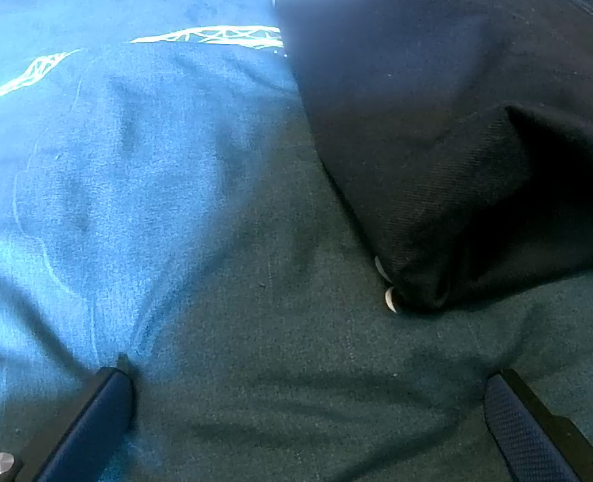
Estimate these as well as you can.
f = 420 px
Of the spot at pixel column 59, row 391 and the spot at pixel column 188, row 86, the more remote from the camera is the spot at pixel column 188, row 86.
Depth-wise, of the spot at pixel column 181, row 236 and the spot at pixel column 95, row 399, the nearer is the spot at pixel column 95, row 399.
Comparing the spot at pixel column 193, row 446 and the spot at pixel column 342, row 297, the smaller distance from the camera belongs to the spot at pixel column 193, row 446.
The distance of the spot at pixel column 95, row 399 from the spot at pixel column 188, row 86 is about 5.5 in.
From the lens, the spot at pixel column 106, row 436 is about 3.3 in away.
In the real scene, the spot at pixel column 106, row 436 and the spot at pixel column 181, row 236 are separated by 2.5 in, point to point.
